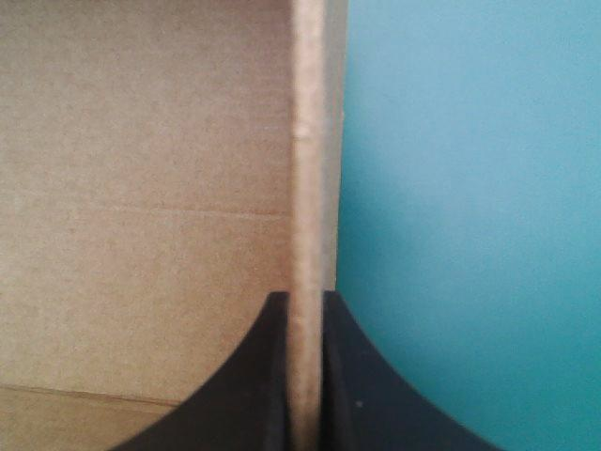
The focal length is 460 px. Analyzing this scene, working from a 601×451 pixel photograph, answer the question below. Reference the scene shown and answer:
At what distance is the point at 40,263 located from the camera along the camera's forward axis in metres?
0.182

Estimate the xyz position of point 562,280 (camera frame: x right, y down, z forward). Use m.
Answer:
(0.133, 0.039, 0.237)

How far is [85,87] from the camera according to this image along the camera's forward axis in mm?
170

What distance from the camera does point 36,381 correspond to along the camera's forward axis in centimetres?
19.1

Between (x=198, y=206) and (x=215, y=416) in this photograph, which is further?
(x=198, y=206)

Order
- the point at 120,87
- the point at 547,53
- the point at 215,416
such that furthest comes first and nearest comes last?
the point at 547,53
the point at 120,87
the point at 215,416

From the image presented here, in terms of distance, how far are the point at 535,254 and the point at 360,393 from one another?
0.196 metres

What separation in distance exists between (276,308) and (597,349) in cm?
21.1

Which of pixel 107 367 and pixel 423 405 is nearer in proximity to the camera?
pixel 423 405

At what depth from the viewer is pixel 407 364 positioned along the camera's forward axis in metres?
0.248

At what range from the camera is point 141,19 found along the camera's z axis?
0.537ft

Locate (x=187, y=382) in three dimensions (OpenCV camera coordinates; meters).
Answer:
(-0.045, 0.071, 0.186)

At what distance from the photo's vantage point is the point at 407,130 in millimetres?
239

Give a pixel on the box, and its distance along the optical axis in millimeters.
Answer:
[141, 187], 174 millimeters

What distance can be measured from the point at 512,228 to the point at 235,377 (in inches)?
7.83

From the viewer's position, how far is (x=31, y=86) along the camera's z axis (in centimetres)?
17.1

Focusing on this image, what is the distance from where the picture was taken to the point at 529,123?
23.3cm

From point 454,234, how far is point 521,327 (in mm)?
59
